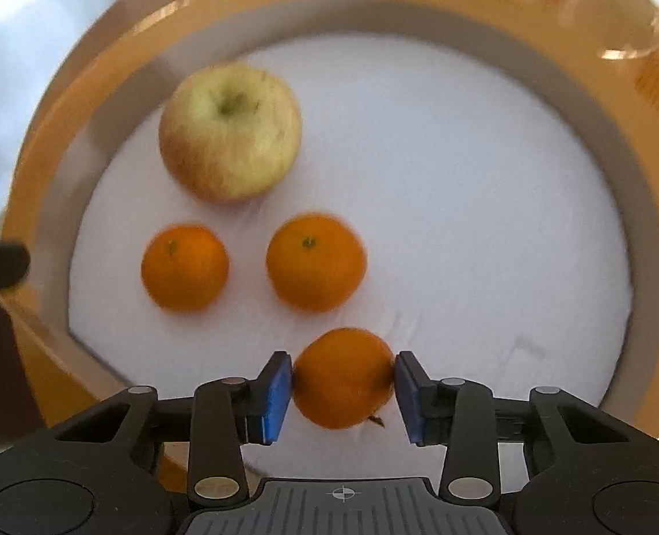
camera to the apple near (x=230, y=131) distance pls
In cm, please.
~18.7 centimetres
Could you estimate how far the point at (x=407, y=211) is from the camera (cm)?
~22.6 centimetres
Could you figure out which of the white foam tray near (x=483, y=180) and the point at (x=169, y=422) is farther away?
the white foam tray near (x=483, y=180)
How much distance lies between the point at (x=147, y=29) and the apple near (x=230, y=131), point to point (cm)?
~16.0 centimetres
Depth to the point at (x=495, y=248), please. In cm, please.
~21.3 centimetres
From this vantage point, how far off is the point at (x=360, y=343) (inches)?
~5.3 inches
